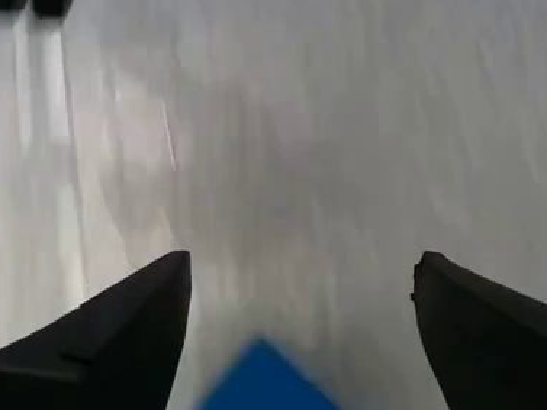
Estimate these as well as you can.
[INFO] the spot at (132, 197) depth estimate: 17.8 centimetres
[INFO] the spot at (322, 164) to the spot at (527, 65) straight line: 10.2 centimetres
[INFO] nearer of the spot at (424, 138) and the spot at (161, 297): the spot at (161, 297)
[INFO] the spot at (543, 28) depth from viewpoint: 21.4 centimetres
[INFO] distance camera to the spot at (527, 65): 20.8 centimetres
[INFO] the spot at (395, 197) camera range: 18.6 centimetres
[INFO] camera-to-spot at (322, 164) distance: 18.8 centimetres
